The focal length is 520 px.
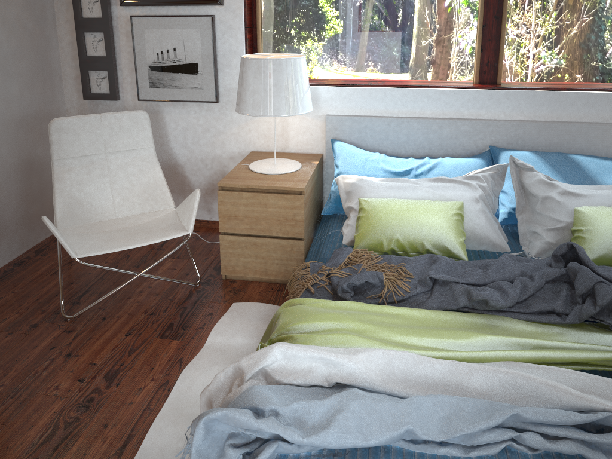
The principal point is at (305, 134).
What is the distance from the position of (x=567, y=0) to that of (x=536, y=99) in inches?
21.5

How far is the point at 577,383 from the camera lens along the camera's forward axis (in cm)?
139

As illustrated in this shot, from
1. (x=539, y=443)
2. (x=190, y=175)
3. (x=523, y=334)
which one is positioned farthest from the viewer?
(x=190, y=175)

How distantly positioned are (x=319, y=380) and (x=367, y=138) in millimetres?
1703

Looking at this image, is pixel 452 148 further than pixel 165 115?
No

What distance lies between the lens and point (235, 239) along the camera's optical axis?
8.40 ft

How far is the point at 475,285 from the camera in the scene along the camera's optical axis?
1.79 metres

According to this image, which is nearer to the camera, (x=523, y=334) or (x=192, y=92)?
(x=523, y=334)

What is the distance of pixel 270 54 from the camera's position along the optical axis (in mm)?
2802

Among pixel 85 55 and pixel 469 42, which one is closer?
pixel 469 42

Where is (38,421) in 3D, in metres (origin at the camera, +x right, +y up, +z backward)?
(-0.89, -0.95, -1.73)

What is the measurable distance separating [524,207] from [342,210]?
0.87m

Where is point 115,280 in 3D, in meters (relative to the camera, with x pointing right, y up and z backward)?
(-0.96, -0.74, -2.63)

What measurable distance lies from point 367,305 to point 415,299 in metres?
0.19

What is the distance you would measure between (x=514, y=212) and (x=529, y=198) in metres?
0.18

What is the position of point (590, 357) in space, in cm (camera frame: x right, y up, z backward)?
(79, -62, -145)

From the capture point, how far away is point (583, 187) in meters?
2.36

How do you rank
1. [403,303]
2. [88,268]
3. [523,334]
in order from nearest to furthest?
[523,334] < [403,303] < [88,268]

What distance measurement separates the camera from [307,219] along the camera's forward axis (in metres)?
2.56

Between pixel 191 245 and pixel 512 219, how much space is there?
1.75m

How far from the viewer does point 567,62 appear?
2833 mm

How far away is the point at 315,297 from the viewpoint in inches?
75.1

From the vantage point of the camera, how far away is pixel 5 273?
2713mm
